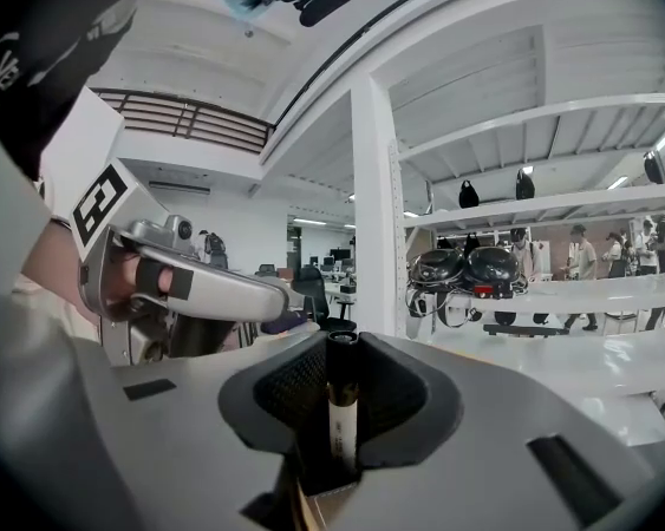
Query: Out of the point at x=418, y=102 and the point at x=209, y=181, which one is the farther away?
Result: the point at x=209, y=181
Query: Out of the point at x=499, y=194 and the point at x=510, y=253, which one is the farther away?
Result: the point at x=499, y=194
Query: Range to the point at x=206, y=195?
Result: 3.42 metres
Query: The point at x=194, y=211: more than 8.1 metres from the lens or not?
Result: no
Query: Now find how far the point at x=209, y=181 is from the point at x=418, y=102.
Result: 4.06 metres
